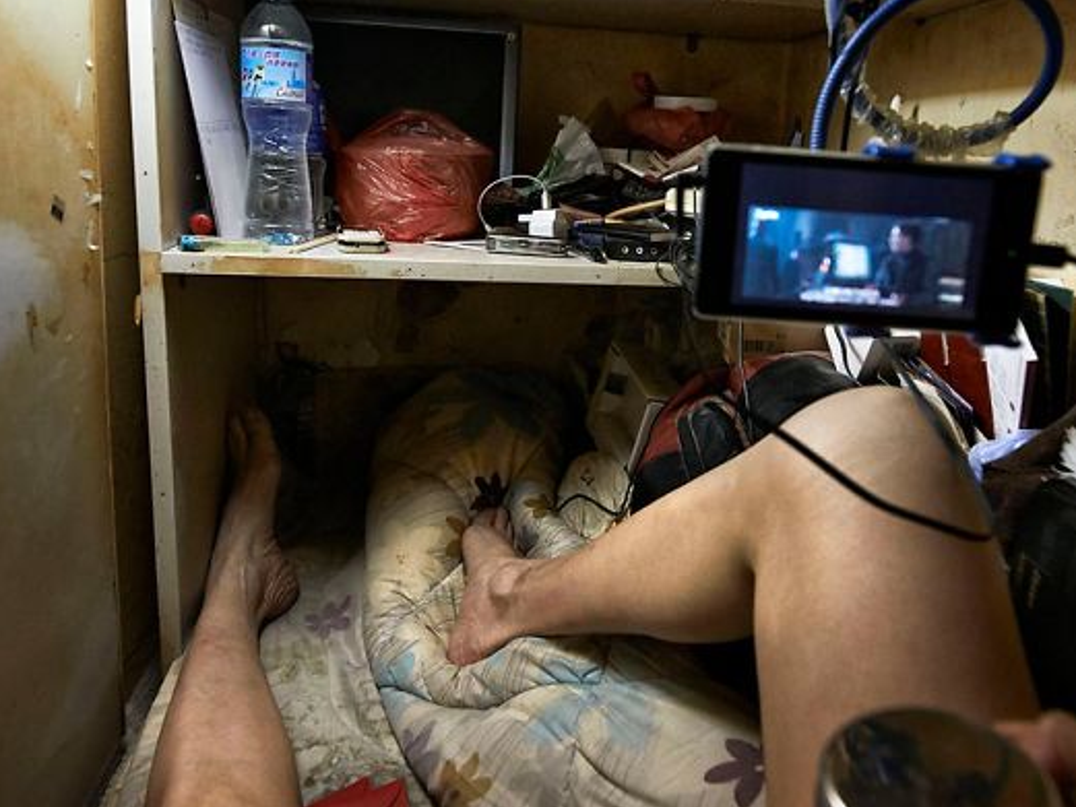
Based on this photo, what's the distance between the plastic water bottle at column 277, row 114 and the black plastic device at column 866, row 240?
69.2 cm

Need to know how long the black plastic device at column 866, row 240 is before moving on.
14.3 cm

